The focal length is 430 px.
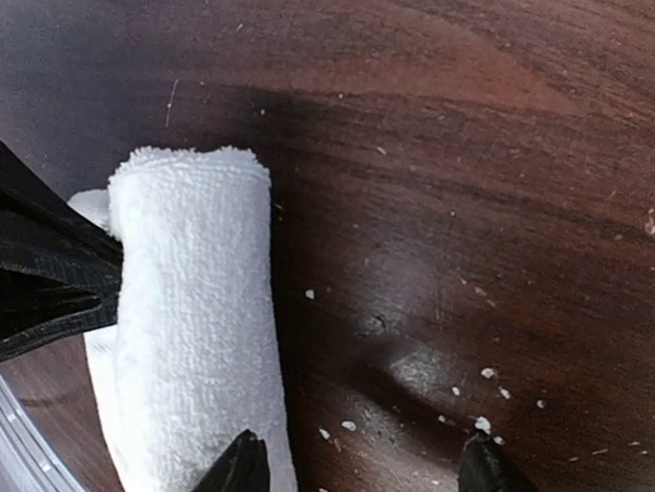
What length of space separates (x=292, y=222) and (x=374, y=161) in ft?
0.101

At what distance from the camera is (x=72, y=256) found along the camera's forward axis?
110mm

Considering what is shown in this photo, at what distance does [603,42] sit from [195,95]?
0.130 m

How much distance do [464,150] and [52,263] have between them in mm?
117

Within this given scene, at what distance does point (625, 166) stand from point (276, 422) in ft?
0.366

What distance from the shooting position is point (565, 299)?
91 mm

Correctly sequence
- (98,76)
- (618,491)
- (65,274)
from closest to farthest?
(618,491), (65,274), (98,76)

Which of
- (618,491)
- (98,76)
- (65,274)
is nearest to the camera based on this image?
(618,491)

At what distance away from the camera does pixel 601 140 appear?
8.4 centimetres

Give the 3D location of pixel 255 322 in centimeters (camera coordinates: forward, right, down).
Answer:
(11.0, -1.9, 2.0)

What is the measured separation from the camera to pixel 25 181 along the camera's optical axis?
0.113m

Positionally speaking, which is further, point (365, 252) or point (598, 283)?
point (365, 252)

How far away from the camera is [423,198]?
4.19 inches

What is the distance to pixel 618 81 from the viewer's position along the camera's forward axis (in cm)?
8.0

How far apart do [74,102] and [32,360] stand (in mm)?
173

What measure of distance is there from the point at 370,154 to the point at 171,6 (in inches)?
4.34

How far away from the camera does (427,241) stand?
10.7 centimetres

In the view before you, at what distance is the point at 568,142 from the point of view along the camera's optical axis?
8.8 centimetres

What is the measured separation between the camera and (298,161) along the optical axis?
12.4 centimetres

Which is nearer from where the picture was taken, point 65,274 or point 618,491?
point 618,491

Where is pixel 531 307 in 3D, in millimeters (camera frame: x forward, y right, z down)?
(95, 49, 15)

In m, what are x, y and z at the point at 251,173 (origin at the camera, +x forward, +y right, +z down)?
(0.110, -0.020, -0.019)
